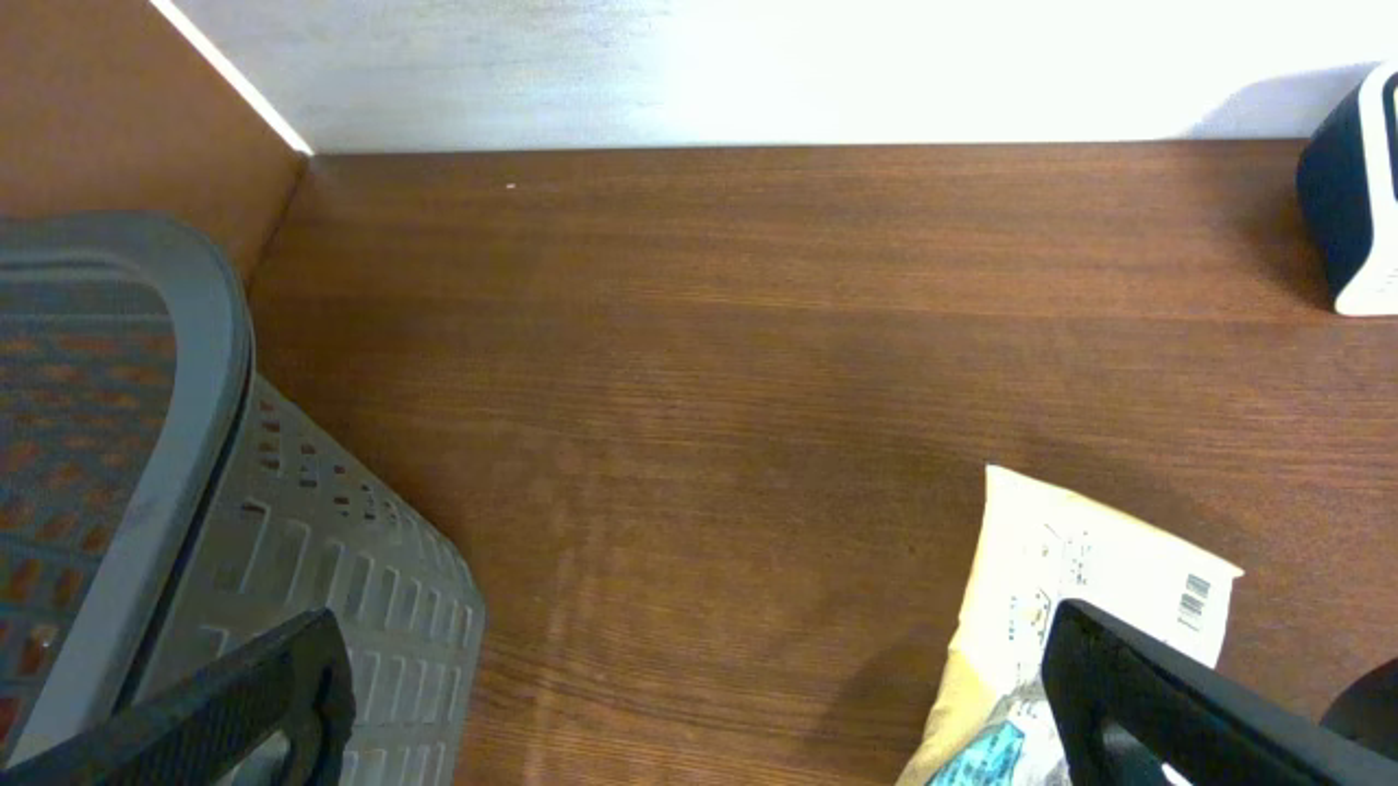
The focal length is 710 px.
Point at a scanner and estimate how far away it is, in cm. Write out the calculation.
Position in the image: (1361, 197)
Edges: (1346, 97), (1346, 313)
Apparent span = 313 − 97 = 216 px
True span ≈ 13.2 cm
Depth = focal length × true span ÷ apparent span = 710 × 13.2 ÷ 216 = 43.4 cm
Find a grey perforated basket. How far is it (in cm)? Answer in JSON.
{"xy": [197, 525], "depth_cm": 17.6}
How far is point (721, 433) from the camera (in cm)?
46.6
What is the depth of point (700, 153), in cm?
57.5
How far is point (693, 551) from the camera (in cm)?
43.4
